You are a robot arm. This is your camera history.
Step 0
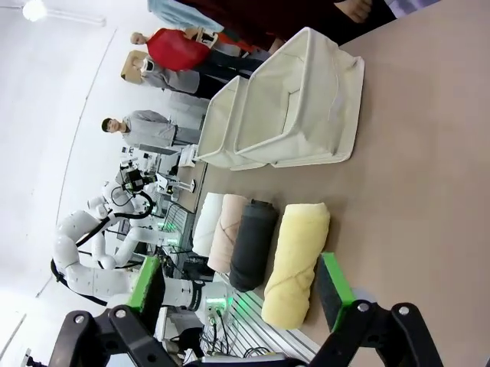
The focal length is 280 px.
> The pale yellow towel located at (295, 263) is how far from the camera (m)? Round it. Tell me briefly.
Depth: 0.4 meters.
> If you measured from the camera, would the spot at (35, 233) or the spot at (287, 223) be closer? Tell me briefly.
The closer one is the spot at (287, 223).
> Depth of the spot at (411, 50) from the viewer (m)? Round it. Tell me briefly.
That's 0.4 meters.
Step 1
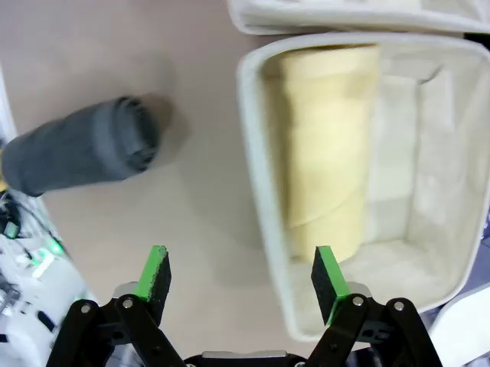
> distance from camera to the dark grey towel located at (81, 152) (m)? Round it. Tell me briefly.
Looks like 0.2 meters.
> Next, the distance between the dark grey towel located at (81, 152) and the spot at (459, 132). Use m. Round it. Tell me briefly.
~0.4 meters
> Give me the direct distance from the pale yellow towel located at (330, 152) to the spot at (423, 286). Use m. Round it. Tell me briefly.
About 0.2 meters.
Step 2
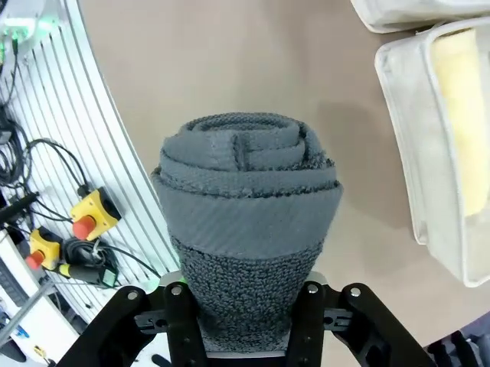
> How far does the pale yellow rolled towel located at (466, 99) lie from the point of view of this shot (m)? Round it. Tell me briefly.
Roughly 0.2 meters from the viewpoint.
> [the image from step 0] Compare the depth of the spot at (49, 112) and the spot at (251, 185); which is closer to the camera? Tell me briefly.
The closer one is the spot at (251, 185).
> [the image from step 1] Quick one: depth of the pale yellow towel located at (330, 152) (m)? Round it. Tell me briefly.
Around 0.2 meters.
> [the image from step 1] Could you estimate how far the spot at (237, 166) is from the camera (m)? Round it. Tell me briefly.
Around 0.3 meters.
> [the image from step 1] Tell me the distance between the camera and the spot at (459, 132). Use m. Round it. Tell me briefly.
Roughly 0.2 meters from the viewpoint.
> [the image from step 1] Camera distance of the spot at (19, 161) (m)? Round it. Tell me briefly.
It's 0.2 meters away.
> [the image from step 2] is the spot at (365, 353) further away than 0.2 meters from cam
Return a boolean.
False
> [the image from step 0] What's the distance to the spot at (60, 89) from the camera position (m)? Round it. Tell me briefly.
3.6 meters, roughly.
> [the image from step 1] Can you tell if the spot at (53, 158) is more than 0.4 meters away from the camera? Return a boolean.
False
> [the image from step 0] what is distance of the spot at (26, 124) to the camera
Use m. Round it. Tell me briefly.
Looks like 3.4 meters.
